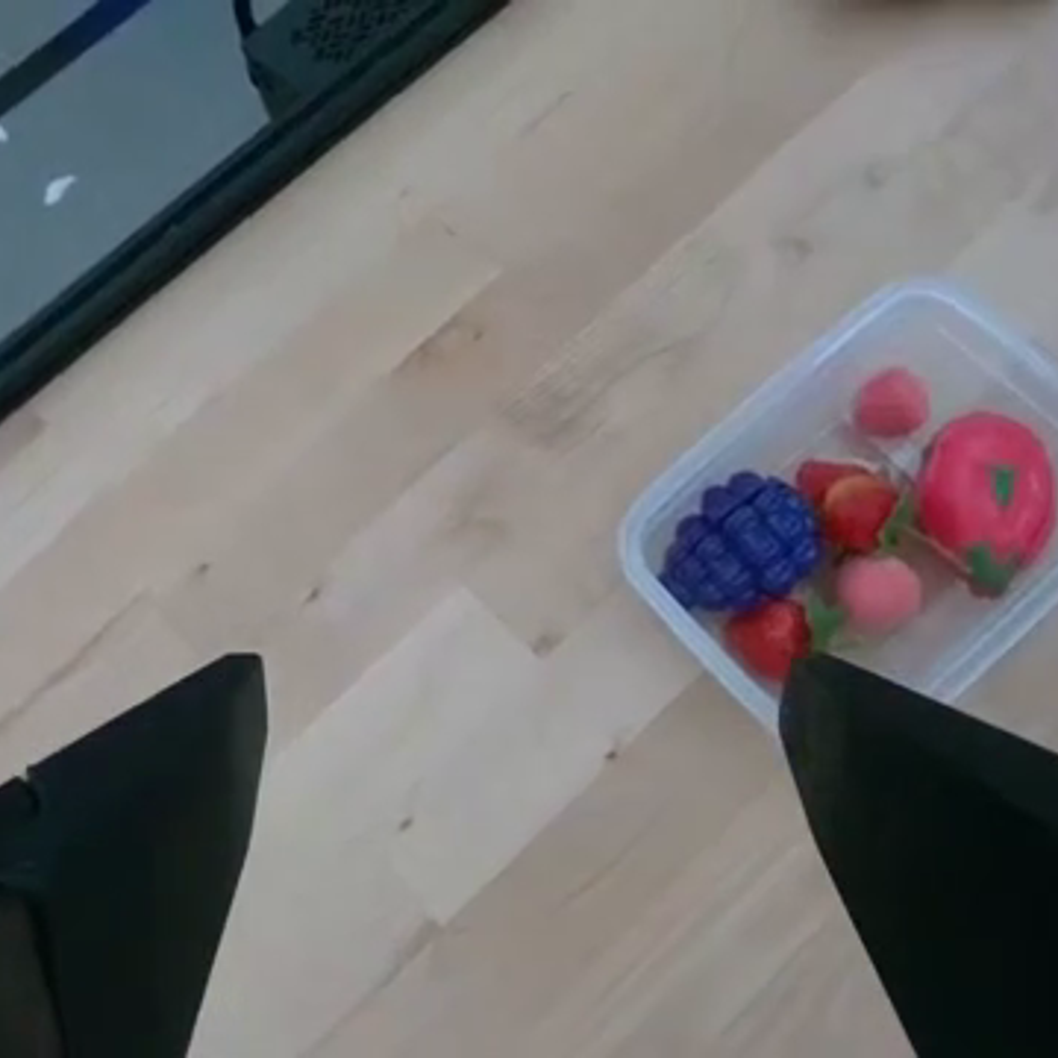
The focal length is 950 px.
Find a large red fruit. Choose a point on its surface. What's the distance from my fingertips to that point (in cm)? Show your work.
Where the fingertips would meet: at (533, 703), depth ≈ 11.0 cm
Large red fruit: at (988, 483), depth ≈ 34.0 cm
Forward = object depth - fingertip depth = 34.0 - 11.0 = 23.0 cm
Right of the fingertips ≈ 18.6 cm
Down from the fingertips ≈ -3.9 cm
Straight-line distance = √(forward² + right² + down²) = √(23.0² + 18.6² + (-3.9)²) = 29.8 cm
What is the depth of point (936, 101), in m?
0.445
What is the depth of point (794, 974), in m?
0.343
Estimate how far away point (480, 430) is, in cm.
41.9
